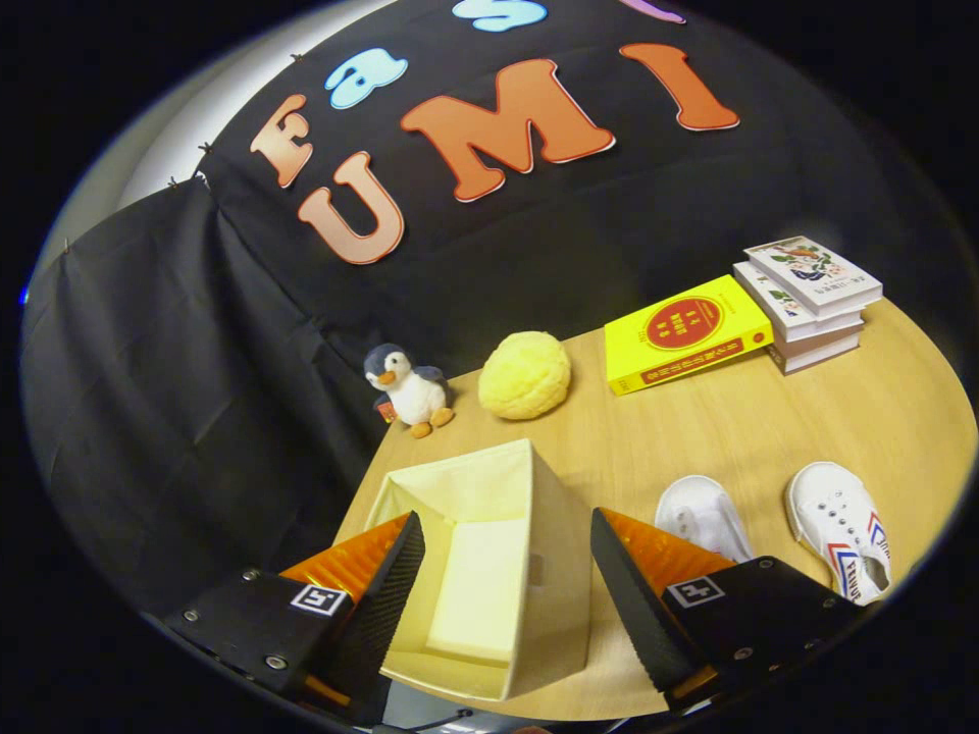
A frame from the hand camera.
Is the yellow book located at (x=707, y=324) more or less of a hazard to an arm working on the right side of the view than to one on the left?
more
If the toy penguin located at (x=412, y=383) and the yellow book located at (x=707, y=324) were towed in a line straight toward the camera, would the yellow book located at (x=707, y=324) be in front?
yes
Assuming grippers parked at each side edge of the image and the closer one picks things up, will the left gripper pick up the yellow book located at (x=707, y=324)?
no
